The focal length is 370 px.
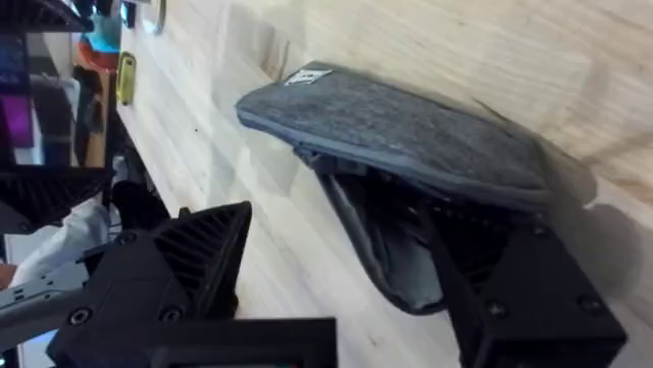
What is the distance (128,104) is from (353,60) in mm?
679

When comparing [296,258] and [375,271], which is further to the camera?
[296,258]

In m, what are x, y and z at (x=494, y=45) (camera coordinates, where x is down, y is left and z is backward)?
(-0.078, -0.096, -0.218)

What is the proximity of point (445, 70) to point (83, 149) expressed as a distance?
1.741 meters

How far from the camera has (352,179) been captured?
0.722 feet

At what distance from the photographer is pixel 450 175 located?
14.6 centimetres

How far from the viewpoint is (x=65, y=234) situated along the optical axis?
142.0cm

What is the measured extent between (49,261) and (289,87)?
5.192 feet

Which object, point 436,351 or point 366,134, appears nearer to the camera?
point 366,134

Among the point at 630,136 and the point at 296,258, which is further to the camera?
the point at 296,258

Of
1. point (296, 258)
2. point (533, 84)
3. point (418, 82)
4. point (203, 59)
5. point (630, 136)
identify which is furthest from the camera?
point (203, 59)

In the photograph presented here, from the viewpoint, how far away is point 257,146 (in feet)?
1.404

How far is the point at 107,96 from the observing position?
125.7 cm

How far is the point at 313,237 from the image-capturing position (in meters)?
0.367

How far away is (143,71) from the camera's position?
2.338ft

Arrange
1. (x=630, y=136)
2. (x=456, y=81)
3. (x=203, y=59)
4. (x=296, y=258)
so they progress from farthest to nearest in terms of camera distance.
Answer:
(x=203, y=59) → (x=296, y=258) → (x=456, y=81) → (x=630, y=136)

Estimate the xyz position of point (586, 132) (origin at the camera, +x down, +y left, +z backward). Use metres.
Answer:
(-0.023, -0.129, -0.188)

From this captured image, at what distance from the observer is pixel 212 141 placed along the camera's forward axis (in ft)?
1.692

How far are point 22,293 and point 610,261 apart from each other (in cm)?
54.7

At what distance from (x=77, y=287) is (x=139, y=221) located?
160.3 cm

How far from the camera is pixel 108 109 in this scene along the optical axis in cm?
128.3

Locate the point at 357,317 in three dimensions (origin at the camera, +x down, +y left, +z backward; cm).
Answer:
(12.3, -2.4, -33.1)

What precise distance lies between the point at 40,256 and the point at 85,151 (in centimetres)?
44.3
